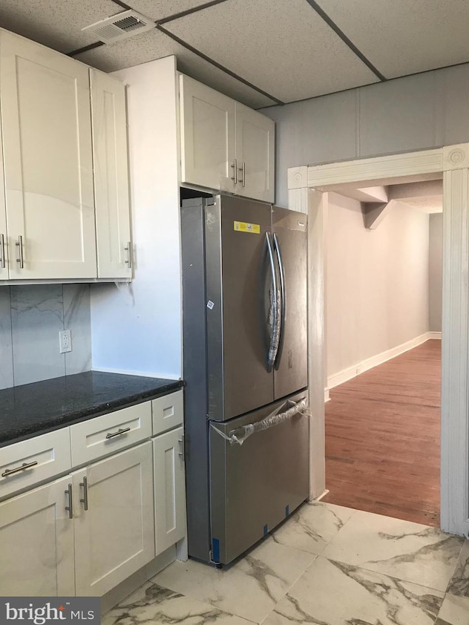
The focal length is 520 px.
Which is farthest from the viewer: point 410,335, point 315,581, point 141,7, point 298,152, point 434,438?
point 410,335

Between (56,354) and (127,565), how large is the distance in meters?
1.05

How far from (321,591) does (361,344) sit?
4.98m

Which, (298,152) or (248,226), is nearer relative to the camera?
(248,226)

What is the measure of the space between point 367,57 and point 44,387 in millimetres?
2143

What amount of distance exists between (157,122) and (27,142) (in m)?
0.64

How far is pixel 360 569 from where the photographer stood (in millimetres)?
2418

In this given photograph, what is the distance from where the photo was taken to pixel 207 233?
234 centimetres

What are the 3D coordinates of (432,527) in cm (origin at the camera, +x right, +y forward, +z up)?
(107, 279, -116)

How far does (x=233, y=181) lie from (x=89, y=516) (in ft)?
5.78

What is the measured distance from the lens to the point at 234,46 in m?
2.30

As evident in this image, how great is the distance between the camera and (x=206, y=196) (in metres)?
2.71

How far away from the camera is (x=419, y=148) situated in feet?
8.76

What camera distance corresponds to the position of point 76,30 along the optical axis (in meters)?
2.11

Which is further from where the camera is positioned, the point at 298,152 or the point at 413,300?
the point at 413,300

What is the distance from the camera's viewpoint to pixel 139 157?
2.51 m

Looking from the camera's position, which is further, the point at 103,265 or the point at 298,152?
the point at 298,152

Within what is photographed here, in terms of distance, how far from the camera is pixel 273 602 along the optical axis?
2181 millimetres

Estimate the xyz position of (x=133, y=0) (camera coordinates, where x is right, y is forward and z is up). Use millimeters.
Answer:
(-369, 1893, 1136)

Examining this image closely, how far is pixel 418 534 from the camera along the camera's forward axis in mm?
2723

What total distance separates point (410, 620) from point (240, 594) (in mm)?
696

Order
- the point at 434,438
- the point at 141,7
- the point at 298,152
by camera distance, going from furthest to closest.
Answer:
the point at 434,438, the point at 298,152, the point at 141,7

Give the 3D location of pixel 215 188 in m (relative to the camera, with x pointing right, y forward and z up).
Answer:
(-0.10, 2.64, 0.63)
